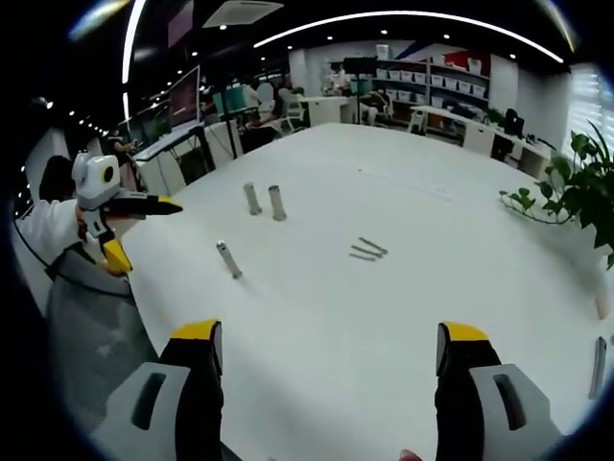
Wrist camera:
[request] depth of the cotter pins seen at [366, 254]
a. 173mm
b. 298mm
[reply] b.
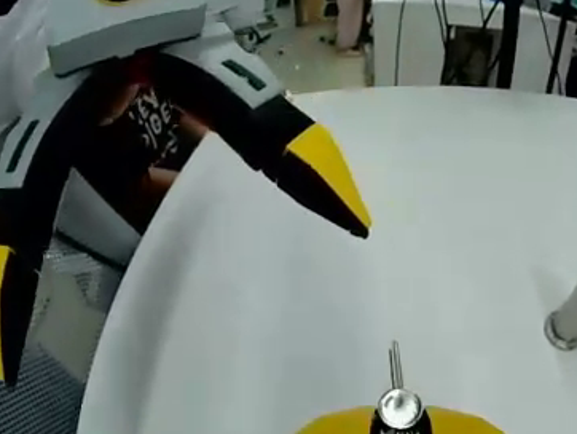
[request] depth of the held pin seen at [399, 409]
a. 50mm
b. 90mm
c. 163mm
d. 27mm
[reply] b.
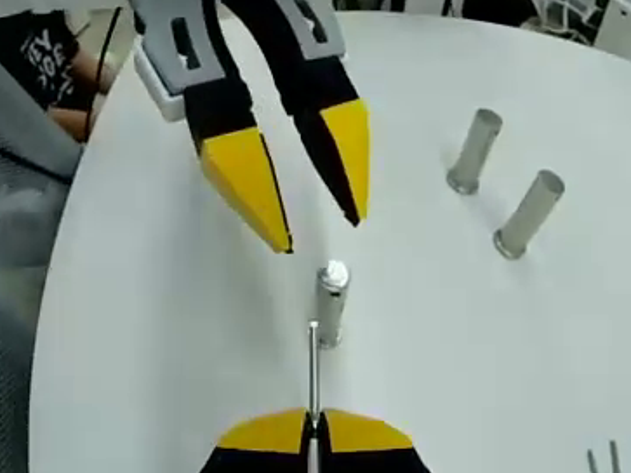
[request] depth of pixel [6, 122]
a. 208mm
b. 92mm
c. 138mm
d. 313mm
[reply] a.
